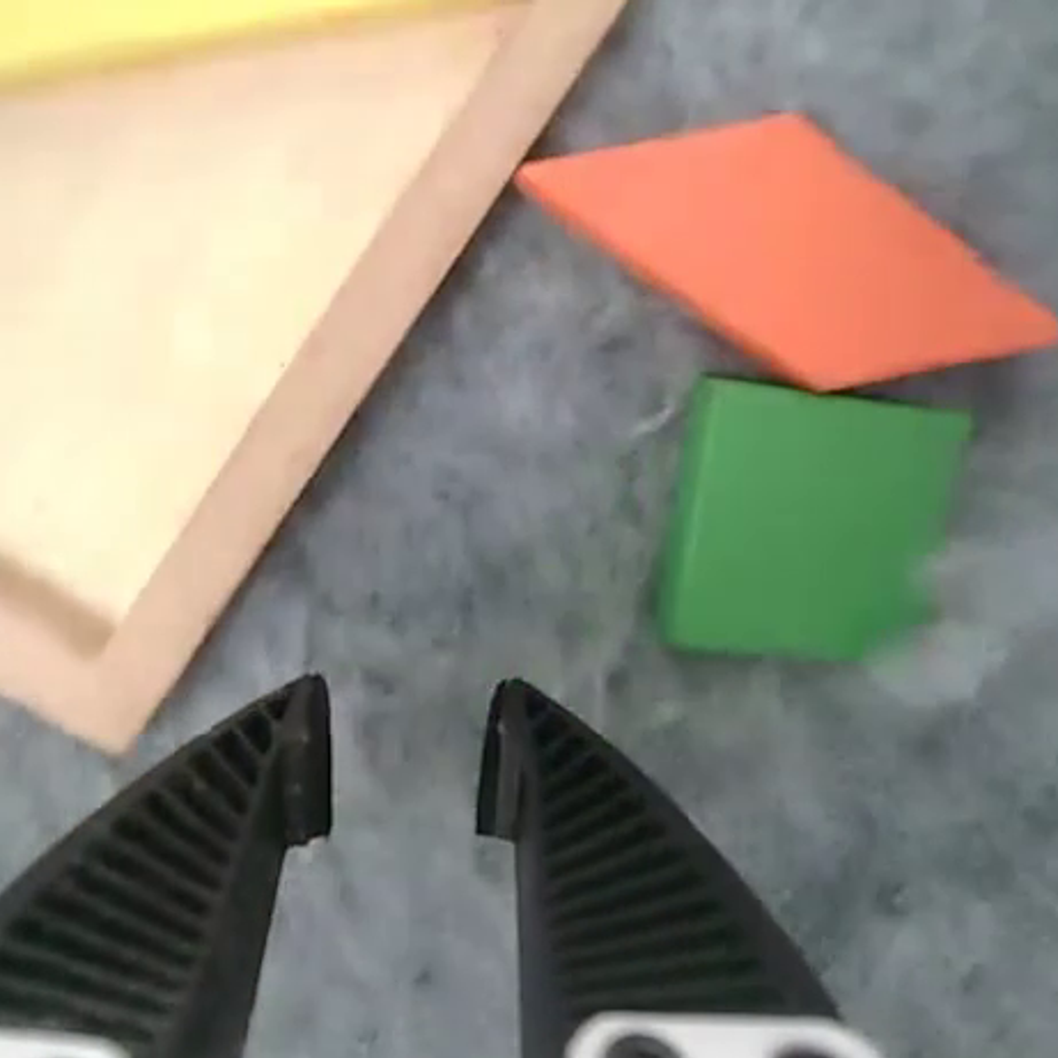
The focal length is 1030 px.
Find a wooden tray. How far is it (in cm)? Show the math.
Position in the image: (329, 414)
Opposite edges: (143, 65), (143, 726)
Size in pixels = 726 - 65 = 661 px
Real size ≈ 8.4 cm
Distance from the camera = focal length * real size / size in pixels = 1030 * 8.4 / 661 = 13.1 cm
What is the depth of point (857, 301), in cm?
13.4
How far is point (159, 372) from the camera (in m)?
0.14
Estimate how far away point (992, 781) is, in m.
0.15
